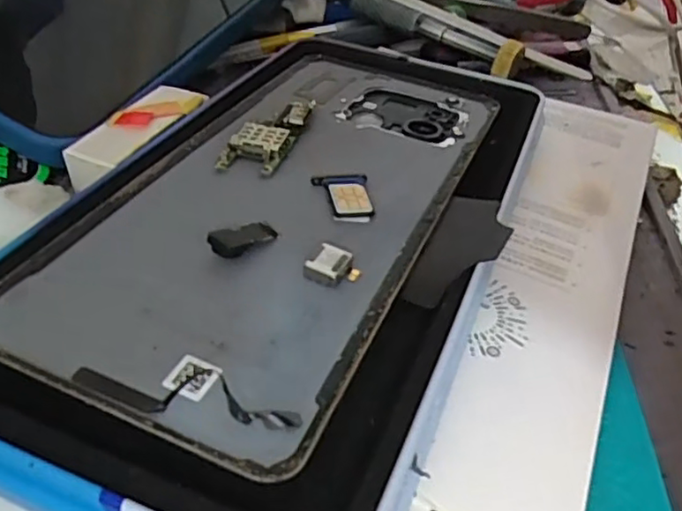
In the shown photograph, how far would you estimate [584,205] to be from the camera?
191 millimetres

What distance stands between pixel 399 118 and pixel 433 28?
9.2 cm

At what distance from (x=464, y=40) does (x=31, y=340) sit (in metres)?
0.223

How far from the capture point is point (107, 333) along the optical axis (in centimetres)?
11.9

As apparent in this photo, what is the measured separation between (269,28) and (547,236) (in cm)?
15.9

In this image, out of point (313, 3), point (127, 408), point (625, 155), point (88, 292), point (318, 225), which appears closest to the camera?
point (127, 408)

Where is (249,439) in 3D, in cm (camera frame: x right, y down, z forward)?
(-1.6, 3.1, 10.4)

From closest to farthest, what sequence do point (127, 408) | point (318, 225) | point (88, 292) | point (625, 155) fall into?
point (127, 408), point (88, 292), point (318, 225), point (625, 155)

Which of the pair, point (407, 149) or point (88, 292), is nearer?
point (88, 292)

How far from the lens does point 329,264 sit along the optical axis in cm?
13.3

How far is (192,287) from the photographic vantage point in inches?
5.13

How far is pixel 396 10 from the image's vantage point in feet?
0.921

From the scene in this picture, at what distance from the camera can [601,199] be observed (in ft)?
0.635

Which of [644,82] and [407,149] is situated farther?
[644,82]

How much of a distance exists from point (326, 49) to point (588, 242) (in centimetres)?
12.1

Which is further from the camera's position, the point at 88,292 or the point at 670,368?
the point at 670,368

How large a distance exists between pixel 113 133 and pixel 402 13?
6.25 inches

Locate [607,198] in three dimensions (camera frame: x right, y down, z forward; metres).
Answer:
(0.084, -0.018, 0.194)

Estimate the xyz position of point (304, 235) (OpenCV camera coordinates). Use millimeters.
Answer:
(-9, -5, 146)

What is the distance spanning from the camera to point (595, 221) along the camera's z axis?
185mm

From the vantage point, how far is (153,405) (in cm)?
10.8

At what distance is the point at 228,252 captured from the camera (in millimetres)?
135

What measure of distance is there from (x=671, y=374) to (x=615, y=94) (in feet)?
0.573
